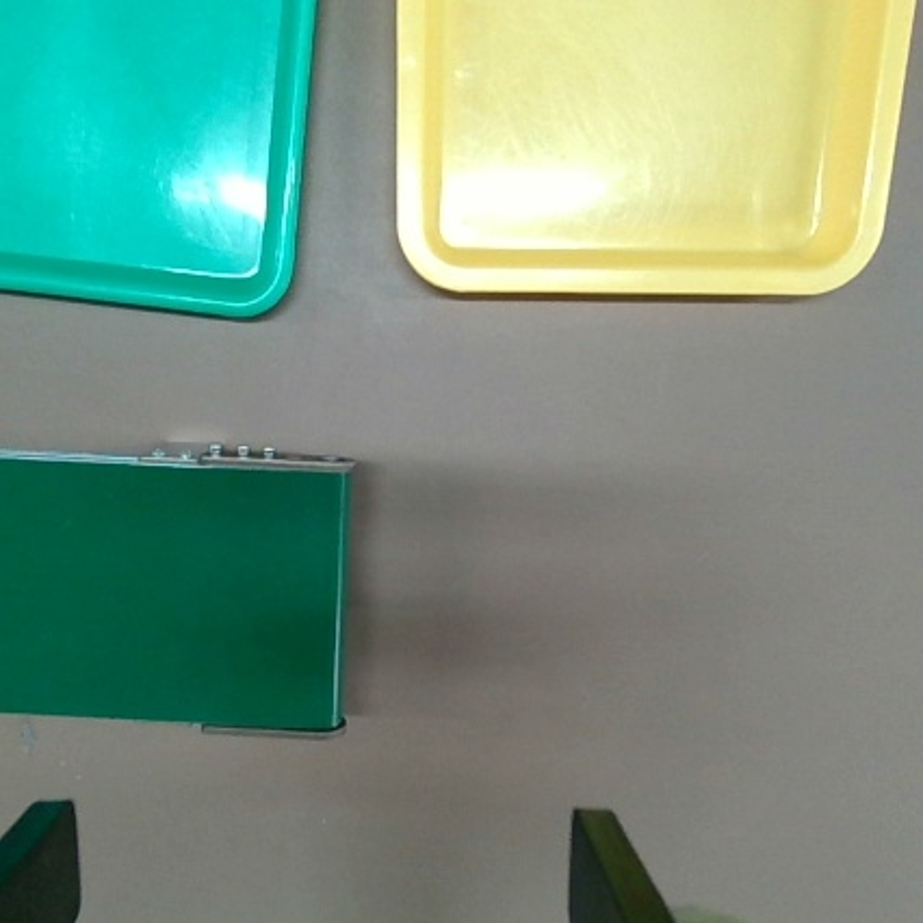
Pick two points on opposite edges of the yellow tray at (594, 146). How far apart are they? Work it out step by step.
Physical size ≈ 26.4 cm
Edges: (399, 147), (893, 147)
Apparent size = 893 - 399 = 494 px
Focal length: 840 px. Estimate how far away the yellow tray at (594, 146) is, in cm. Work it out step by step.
Distance from the camera = focal length × physical size / apparent size = 840 × 26.4 / 494 = 44.9 cm
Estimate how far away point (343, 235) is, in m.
0.483
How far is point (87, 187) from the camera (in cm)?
47.9
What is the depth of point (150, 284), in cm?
47.4
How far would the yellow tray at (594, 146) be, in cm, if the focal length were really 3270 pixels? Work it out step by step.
Distance from the camera = focal length × physical size / apparent size = 3270 × 26.4 / 494 = 174.8 cm
